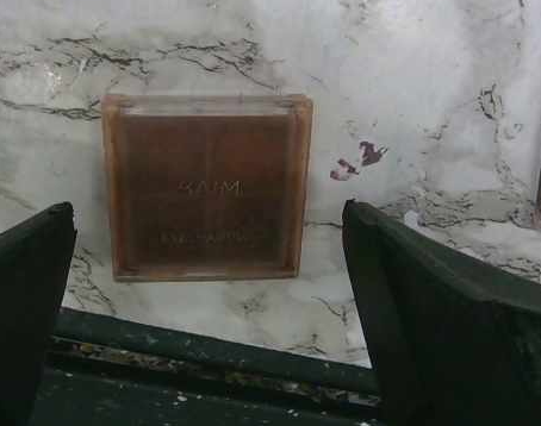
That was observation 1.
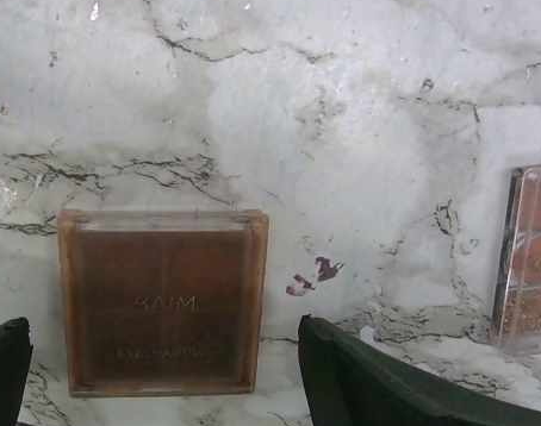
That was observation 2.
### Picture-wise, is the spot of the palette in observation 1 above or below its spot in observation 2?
above

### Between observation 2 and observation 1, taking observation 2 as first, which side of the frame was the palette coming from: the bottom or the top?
the bottom

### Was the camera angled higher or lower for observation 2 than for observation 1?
higher

